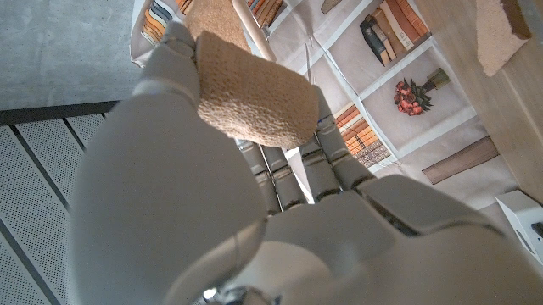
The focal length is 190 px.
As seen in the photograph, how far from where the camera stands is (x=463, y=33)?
1.109 ft

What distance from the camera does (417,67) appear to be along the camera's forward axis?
46.9 centimetres

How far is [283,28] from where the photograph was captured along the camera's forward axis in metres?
0.564

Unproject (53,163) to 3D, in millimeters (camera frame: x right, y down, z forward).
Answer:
(-1150, 30, 1017)

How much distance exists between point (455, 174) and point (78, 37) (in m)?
1.534

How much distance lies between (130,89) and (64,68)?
1.418 feet

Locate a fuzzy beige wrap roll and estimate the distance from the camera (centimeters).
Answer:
(250,89), 10.3 centimeters

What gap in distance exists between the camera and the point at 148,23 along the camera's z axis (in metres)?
0.802

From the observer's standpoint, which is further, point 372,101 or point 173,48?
point 372,101

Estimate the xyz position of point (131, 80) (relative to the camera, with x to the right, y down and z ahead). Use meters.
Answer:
(-0.955, -0.494, 1.329)

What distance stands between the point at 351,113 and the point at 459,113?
0.792ft

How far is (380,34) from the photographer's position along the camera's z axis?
18.77 inches

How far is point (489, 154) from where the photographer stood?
46.2cm

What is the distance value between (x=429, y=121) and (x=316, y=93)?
0.532 m

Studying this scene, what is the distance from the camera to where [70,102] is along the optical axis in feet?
3.838

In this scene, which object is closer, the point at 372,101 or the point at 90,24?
the point at 372,101

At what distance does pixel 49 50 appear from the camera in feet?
2.804

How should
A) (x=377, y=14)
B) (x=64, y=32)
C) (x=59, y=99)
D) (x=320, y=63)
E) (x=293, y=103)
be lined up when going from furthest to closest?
(x=59, y=99) > (x=64, y=32) > (x=320, y=63) > (x=377, y=14) > (x=293, y=103)
